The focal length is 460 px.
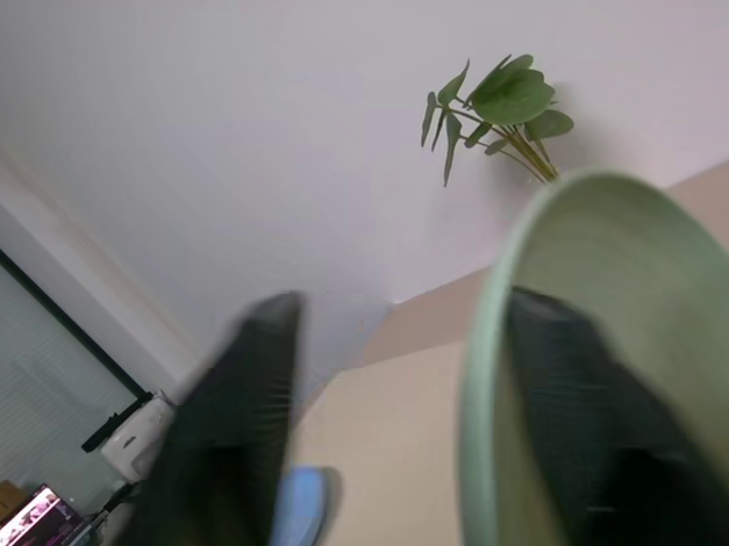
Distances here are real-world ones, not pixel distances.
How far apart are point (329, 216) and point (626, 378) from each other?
83.2 centimetres

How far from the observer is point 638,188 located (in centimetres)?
15.6

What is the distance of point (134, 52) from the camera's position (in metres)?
0.90

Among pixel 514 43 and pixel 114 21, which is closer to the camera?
pixel 514 43

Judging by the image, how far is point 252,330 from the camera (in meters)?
0.08

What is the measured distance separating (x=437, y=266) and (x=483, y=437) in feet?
2.46

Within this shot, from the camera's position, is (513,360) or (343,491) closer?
(513,360)

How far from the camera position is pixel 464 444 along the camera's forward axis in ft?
0.28

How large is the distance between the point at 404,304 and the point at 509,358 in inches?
33.14

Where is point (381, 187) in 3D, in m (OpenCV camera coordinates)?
(0.030, -0.147, 0.791)

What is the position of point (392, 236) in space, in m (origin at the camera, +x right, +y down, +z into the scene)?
(0.050, -0.066, 0.836)

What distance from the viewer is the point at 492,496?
0.08 meters

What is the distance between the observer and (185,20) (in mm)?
801

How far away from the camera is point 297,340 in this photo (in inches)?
3.38

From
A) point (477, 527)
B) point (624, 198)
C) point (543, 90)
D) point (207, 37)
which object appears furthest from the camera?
point (207, 37)

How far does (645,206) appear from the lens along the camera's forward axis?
0.16 m

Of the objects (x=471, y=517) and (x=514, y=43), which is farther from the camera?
(x=514, y=43)

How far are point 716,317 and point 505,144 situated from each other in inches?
17.59

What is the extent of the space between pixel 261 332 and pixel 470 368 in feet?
0.14

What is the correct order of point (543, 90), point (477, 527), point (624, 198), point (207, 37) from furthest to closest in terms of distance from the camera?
point (207, 37)
point (543, 90)
point (624, 198)
point (477, 527)

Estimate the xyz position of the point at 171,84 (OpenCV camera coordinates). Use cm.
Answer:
(-38.1, -37.4, 89.6)

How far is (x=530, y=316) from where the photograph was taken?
0.275ft
